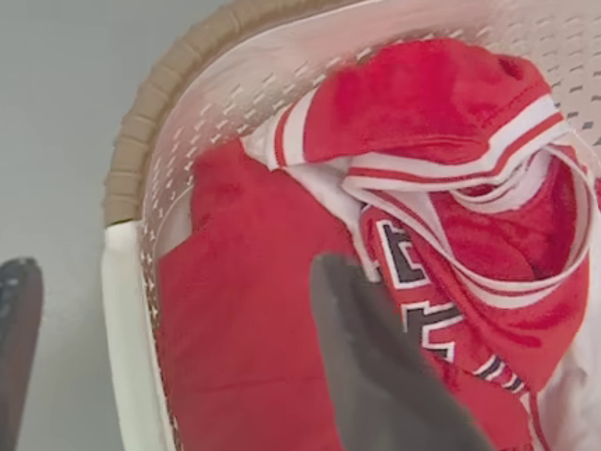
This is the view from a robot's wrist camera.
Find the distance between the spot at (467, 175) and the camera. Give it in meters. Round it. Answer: 0.27 metres
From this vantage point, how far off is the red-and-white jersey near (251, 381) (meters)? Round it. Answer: 0.29 metres
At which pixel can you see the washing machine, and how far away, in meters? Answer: no washing machine in view
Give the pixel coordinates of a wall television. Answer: can't see any wall television
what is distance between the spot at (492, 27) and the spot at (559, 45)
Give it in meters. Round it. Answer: 0.05 metres
